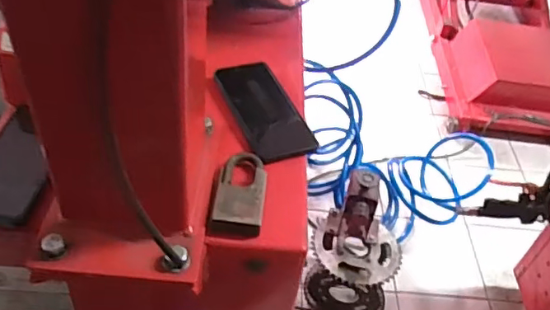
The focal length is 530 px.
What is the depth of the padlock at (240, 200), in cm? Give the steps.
Edges: (245, 152), (232, 235)
Actual size across the view ≈ 8.6 cm
Size in the image = √((245 − 232)² + (235 − 152)²) = 84 px
Distance from the camera = focal length × actual size / size in the image = 530 × 8.6 / 84 = 54.3 cm
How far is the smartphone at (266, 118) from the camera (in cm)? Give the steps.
Edges: (241, 64), (289, 158)
Actual size across the view ≈ 13.0 cm
Size in the image = √((289 − 241)² + (158 − 64)²) = 106 px
Distance from the camera = focal length × actual size / size in the image = 530 × 13.0 / 106 = 65.0 cm
